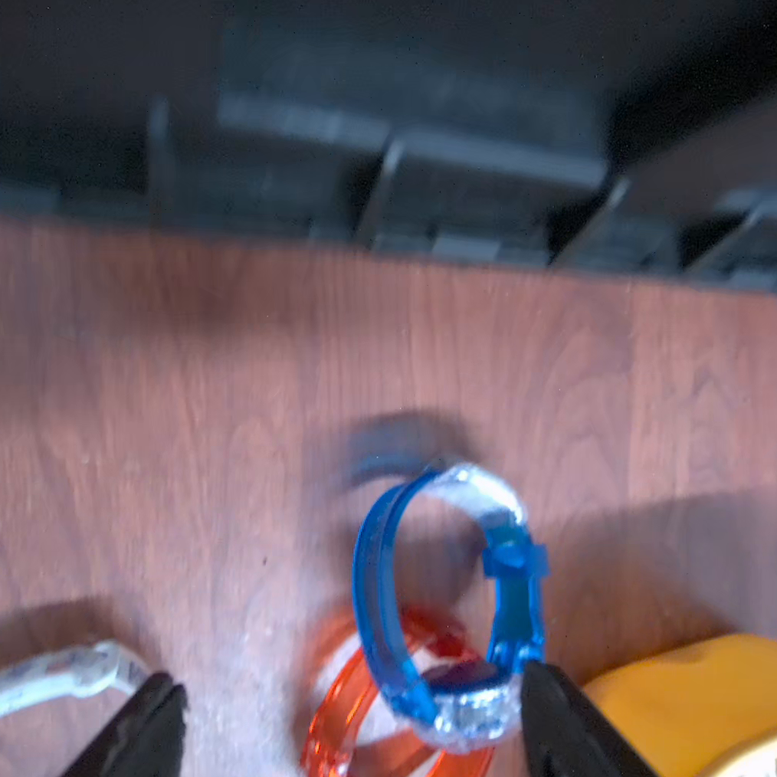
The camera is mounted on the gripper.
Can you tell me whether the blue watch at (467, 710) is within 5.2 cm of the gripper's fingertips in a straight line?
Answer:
No.
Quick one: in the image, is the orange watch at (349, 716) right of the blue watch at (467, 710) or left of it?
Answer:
Left.
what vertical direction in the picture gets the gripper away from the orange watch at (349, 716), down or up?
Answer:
Up.
